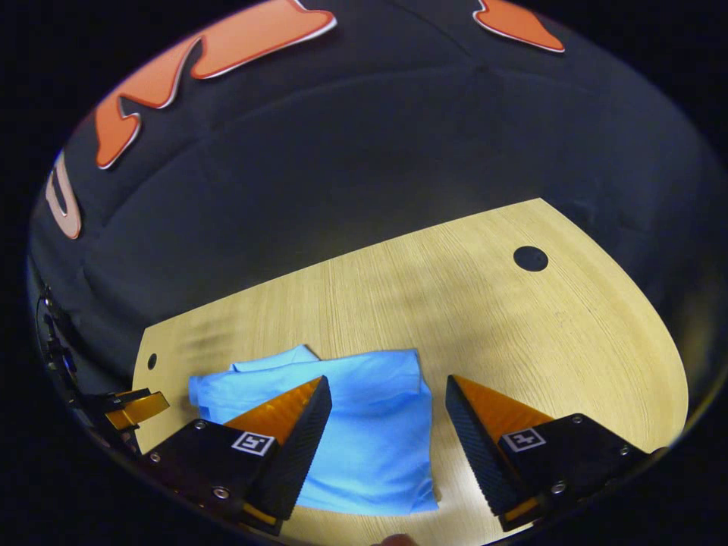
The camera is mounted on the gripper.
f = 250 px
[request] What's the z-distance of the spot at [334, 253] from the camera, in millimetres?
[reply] 406 millimetres
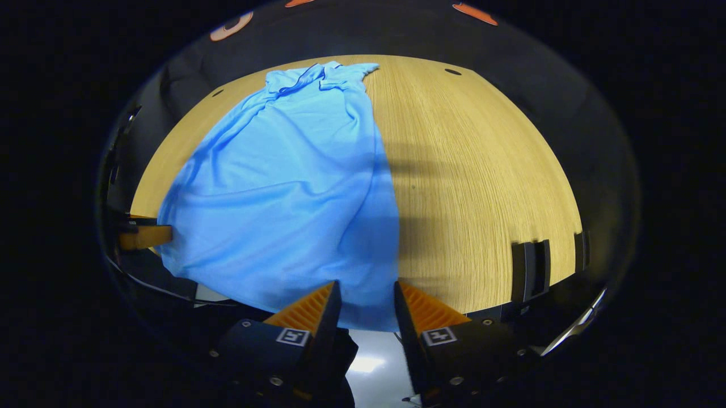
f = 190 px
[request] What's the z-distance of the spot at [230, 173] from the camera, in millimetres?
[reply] 176 millimetres
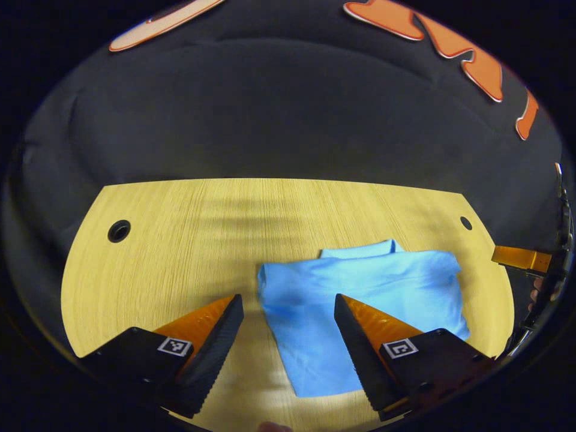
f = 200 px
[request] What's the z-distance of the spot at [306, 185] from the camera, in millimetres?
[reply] 415 millimetres
